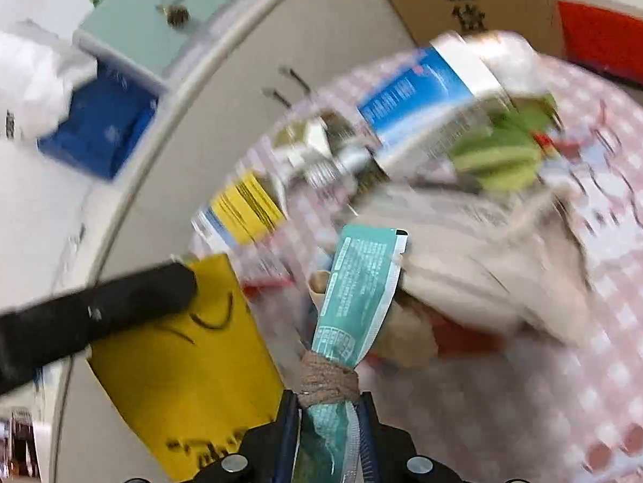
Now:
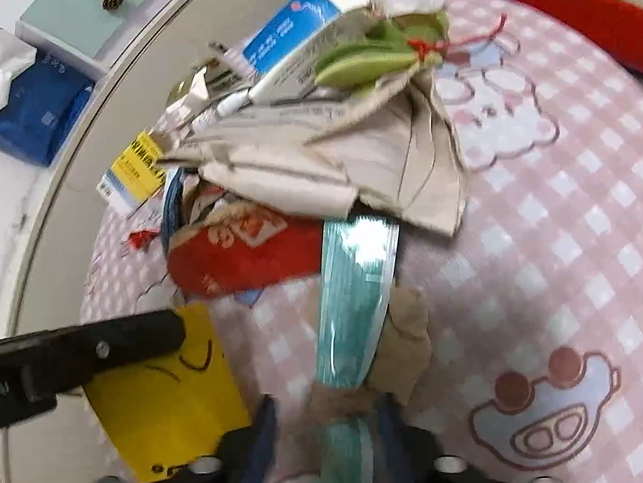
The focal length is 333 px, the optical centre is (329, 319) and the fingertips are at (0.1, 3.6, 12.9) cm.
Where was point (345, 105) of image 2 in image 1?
[489, 205]
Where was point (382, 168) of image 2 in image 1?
[535, 286]
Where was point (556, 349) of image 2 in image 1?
[630, 426]
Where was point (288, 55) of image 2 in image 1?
[421, 131]
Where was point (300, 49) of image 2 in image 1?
[434, 127]
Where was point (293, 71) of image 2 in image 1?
[423, 146]
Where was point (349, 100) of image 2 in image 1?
[489, 198]
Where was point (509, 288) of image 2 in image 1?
[604, 380]
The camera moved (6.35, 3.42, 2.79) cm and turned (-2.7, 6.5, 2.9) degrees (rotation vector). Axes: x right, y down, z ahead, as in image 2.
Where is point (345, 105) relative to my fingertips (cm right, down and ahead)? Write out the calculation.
Same point in image 1: (489, 205)
Lens distortion: too large to triangulate
Depth ≈ 15.7 cm
Right of the camera ≈ 0.9 cm
Down from the camera ≈ -11.8 cm
Offset = (right, down, depth) - fingertips = (0.9, -11.8, 15.7) - (0.1, 3.6, 12.9) = (0.8, -15.4, 2.8) cm
Would closing now pinch that exact spot? no
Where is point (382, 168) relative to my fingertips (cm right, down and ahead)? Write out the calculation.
Same point in image 1: (535, 286)
Lens distortion: too large to triangulate
Depth ≈ 12.5 cm
Right of the camera ≈ 2.2 cm
Down from the camera ≈ -6.1 cm
Offset = (right, down, depth) - fingertips = (2.2, -6.1, 12.5) - (0.1, 3.6, 12.9) = (2.1, -9.7, -0.4) cm
Would closing now pinch that exact spot? no
